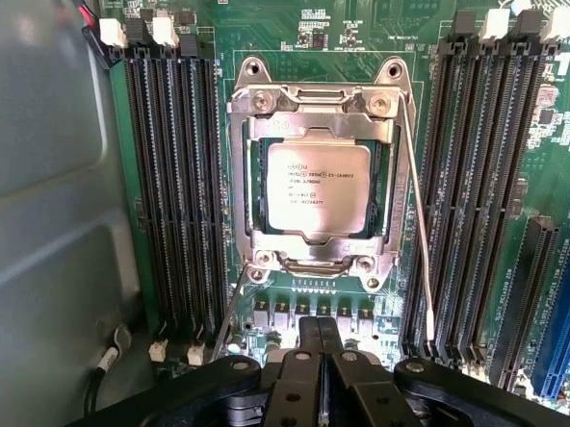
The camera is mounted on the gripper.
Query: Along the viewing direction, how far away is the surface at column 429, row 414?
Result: 9.6 centimeters
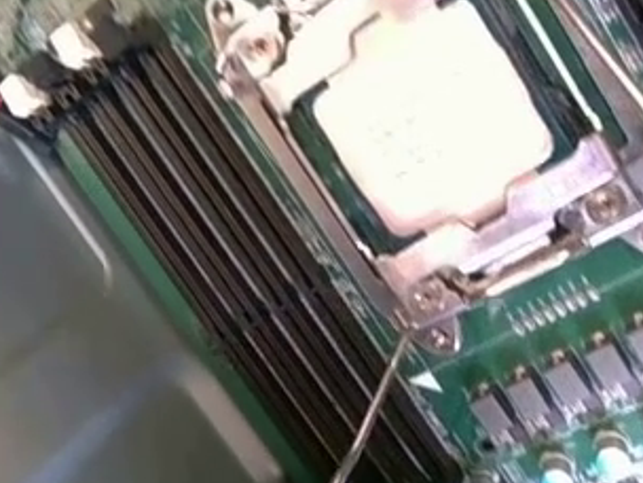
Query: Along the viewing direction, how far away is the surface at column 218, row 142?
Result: 20.5 centimeters
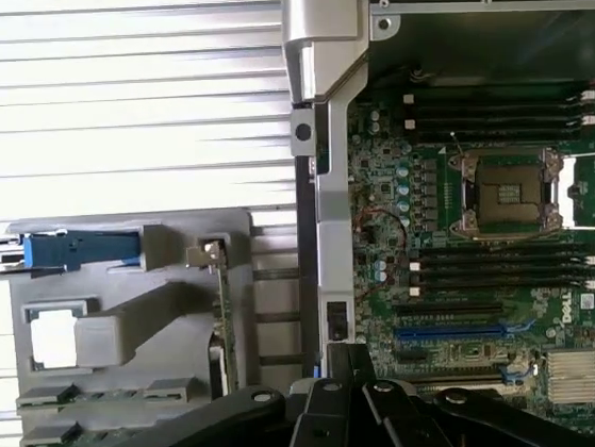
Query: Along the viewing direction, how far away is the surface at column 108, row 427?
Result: 37.1 centimeters
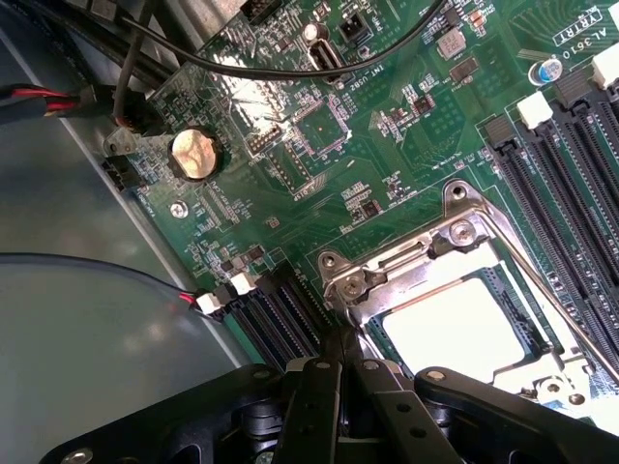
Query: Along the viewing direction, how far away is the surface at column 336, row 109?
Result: 13.9 centimeters
